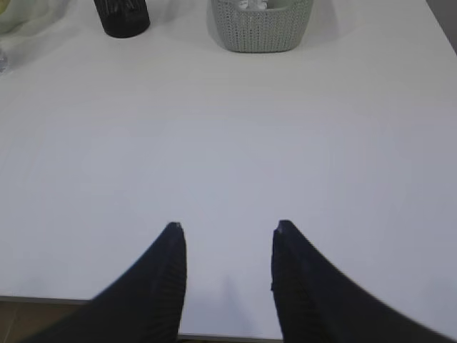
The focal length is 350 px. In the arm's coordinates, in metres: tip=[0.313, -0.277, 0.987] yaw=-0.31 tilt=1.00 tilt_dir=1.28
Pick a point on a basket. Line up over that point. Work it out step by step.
Basket: at (260, 28)
Spot straight below the gripper: (232, 326)
Offset right in the picture ≈ 0.049 m
Offset up in the picture ≈ 0.379 m
Picture right, in the arm's axes = (cos(yaw), sin(yaw)) = (cos(-0.31), sin(-0.31)) = (0.952, -0.305)
Picture up, in the arm's axes = (-sin(yaw), cos(yaw)) = (0.305, 0.952)
Move = offset right × picture right + offset up × picture up = 0.049 × (0.952, -0.305) + 0.379 × (0.305, 0.952) = (0.162, 0.346) m
New position = tip + move = (0.313, -0.277) + (0.162, 0.346) = (0.475, 0.069) m
Distance to move = √(0.162² + 0.346²) = 0.382 m
Lined up to begin with (within 0.02 m)? 0.382 ≥ 0.02, so no
